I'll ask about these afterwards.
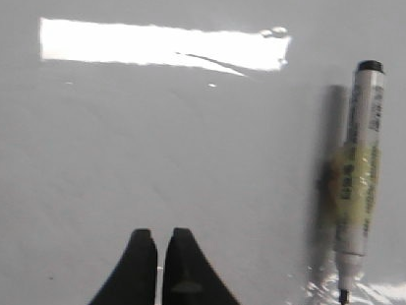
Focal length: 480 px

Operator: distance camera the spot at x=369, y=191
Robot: I'd estimate 25.2 centimeters.
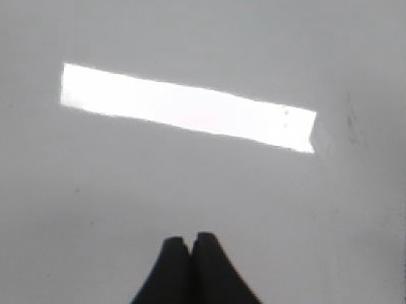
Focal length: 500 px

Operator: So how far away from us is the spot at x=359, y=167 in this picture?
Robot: It's about 21.6 centimeters away.
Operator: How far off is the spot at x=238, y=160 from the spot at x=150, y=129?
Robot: My estimate is 3.8 centimeters.
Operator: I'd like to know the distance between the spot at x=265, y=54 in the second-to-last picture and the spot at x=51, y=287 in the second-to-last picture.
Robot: My estimate is 15.8 centimeters.
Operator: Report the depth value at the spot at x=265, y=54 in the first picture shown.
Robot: 26.3 centimeters, roughly.
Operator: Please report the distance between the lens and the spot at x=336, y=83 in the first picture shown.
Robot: I'd say 27.8 centimeters.
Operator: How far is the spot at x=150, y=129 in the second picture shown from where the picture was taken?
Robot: It's 20.3 centimeters away.
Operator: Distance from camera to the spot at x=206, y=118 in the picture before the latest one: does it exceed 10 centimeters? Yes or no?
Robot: yes
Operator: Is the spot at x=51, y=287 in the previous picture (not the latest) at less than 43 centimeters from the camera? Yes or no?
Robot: yes
